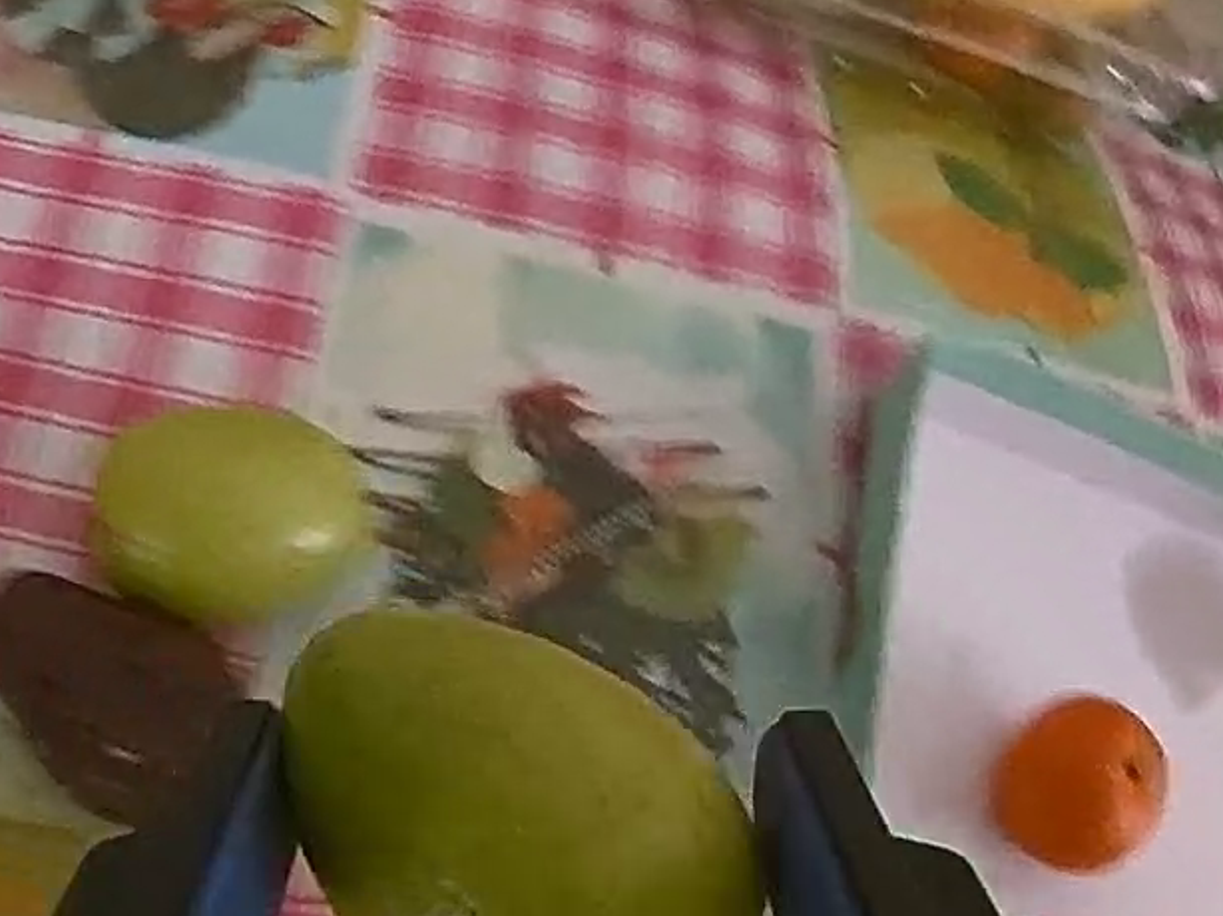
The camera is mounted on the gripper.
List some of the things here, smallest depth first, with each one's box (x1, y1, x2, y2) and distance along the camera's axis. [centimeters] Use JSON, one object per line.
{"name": "green lime", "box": [92, 406, 370, 625], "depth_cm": 20.4}
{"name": "orange fruit", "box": [990, 695, 1169, 872], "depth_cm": 22.4}

